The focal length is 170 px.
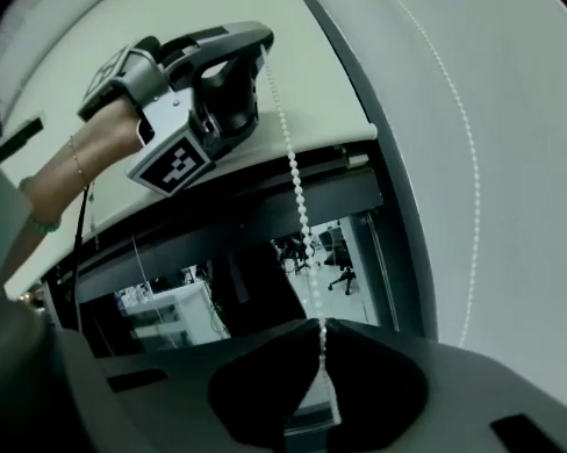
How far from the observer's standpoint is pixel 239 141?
0.592 ft

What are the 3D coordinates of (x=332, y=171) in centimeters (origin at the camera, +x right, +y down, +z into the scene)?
(7.2, -8.5, 25.2)

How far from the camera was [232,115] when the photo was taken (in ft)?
0.52

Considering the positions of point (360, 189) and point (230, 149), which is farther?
point (360, 189)

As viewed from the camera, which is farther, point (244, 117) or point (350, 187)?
point (350, 187)

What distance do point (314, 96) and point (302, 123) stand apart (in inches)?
2.33

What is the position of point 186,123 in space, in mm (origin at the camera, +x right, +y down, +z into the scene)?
(-67, -69, 107)

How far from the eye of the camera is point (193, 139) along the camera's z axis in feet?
0.40

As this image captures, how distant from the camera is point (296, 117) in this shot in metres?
0.23

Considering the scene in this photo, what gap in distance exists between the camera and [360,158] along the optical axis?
243 mm

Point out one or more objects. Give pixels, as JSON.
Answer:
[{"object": "window", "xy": [336, 256]}]

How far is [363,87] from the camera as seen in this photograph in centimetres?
20.8

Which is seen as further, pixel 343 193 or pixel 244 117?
pixel 343 193

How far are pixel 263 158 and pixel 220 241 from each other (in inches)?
5.12

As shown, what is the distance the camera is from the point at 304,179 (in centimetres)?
25.4

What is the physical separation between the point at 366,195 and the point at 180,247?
11.56 inches

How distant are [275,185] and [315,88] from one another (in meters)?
0.17

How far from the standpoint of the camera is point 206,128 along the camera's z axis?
15.3 cm
